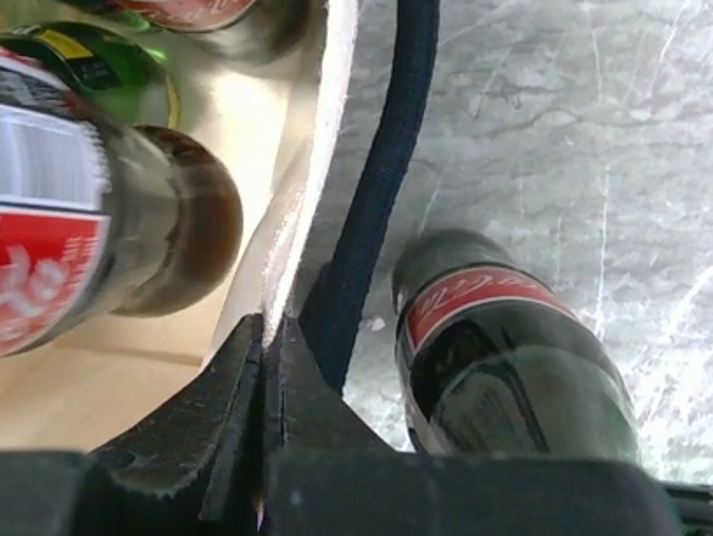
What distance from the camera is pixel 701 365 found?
0.379 meters

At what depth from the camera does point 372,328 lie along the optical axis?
0.381 metres

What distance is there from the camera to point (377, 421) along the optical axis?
39.1cm

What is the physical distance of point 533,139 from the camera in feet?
1.181

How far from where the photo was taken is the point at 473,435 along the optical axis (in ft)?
0.535

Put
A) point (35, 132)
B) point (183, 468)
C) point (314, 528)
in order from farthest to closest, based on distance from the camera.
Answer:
1. point (35, 132)
2. point (183, 468)
3. point (314, 528)

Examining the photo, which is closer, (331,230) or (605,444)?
(605,444)

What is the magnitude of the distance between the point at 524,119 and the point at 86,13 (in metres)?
0.218

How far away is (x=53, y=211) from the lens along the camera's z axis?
0.116m

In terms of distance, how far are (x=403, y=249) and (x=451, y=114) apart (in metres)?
0.074

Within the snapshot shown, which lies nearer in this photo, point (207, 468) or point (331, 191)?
point (207, 468)

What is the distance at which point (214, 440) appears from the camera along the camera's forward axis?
0.082 metres

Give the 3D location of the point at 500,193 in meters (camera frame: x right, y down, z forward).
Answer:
(0.074, -0.039, 0.366)

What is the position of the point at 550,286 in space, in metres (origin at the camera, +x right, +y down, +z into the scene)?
(0.102, 0.009, 0.374)

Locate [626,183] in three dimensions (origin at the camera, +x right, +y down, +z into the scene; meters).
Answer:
(0.137, -0.044, 0.363)

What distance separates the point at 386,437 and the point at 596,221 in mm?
162

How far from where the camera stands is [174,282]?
180mm

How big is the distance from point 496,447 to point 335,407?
0.074m

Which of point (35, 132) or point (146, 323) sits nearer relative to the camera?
point (35, 132)

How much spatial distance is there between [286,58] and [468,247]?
5.17 inches

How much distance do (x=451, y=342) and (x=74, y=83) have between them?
0.545 ft

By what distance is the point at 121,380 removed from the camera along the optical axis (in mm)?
346

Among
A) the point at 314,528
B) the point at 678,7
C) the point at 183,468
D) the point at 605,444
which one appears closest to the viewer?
the point at 314,528
